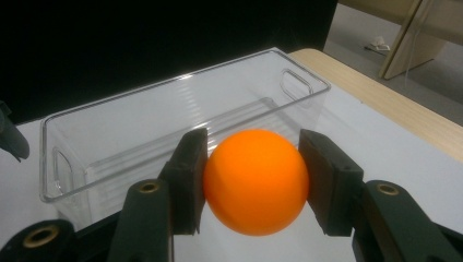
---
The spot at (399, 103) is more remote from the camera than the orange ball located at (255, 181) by 29cm.
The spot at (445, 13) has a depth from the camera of 119cm.
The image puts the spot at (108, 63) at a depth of 95cm.
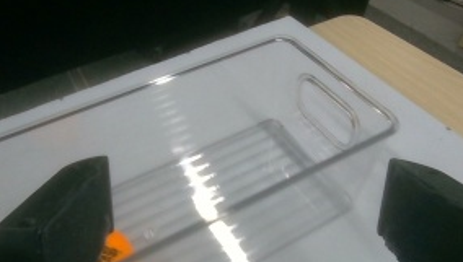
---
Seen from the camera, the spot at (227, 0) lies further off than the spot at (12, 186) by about 110cm.
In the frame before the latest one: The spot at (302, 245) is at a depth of 20cm.
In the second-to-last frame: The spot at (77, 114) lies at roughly 22cm from the camera.
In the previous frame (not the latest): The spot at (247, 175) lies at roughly 7cm from the camera.
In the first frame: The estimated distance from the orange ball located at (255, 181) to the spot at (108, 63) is 105cm.
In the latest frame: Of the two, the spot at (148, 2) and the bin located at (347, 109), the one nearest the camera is the bin located at (347, 109).
